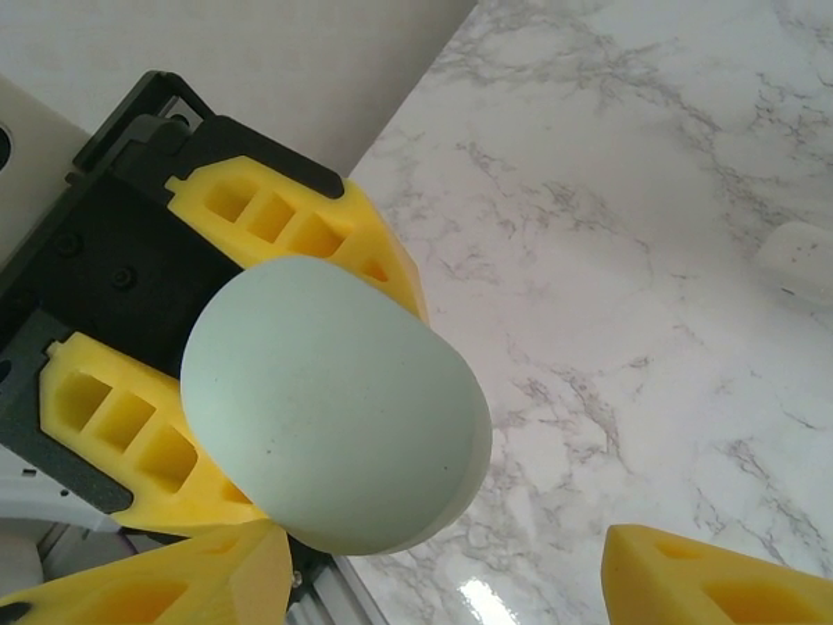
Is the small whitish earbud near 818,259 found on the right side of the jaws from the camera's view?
Yes.
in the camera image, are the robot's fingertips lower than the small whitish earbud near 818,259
Yes.
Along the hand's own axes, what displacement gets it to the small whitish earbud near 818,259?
Right: 0.226 metres, down: 0.029 metres, forward: 0.253 metres.
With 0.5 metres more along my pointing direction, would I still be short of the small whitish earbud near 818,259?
No.
